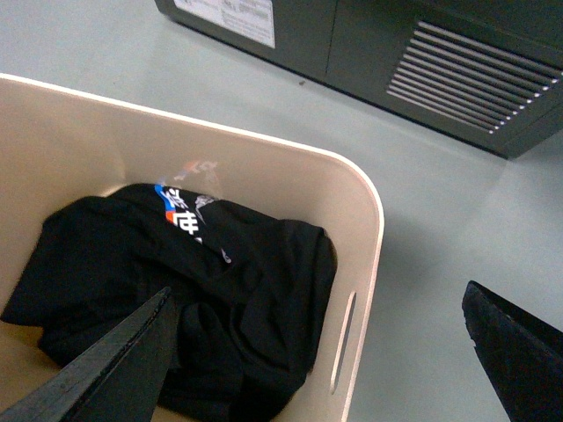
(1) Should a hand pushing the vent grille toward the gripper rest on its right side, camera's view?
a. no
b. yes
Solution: b
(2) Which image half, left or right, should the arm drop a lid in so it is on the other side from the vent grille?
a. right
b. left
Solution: b
